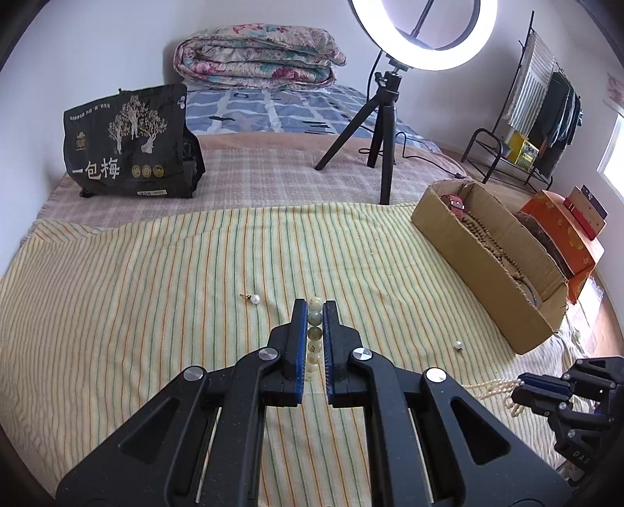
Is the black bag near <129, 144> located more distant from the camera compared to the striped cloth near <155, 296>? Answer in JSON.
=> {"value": true}
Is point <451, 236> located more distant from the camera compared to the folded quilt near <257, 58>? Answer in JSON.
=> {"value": false}
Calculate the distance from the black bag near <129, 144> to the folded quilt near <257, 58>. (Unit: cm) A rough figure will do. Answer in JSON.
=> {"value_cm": 86}
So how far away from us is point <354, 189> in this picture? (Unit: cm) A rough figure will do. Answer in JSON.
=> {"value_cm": 36}
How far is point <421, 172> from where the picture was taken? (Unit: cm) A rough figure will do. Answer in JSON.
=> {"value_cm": 47}
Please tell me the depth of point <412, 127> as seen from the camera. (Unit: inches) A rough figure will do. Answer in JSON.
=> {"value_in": 66}
